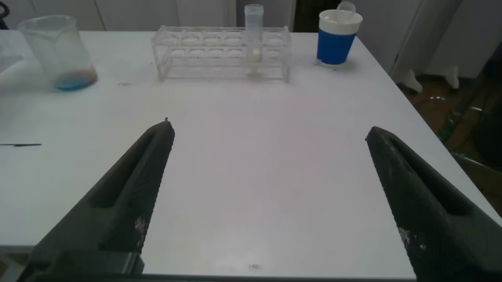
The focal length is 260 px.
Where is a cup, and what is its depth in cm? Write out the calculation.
Position in the image: (339, 20)
Edges: (319, 37), (353, 39)
Apparent size = √((353 − 319)² + (39 − 37)²) = 34 px
Actual size ≈ 6.3 cm
Distance = focal length × actual size / apparent size = 260 × 6.3 / 34 = 48.2 cm
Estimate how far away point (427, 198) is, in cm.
7.9
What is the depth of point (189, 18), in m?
1.250
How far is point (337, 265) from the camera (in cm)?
23.5
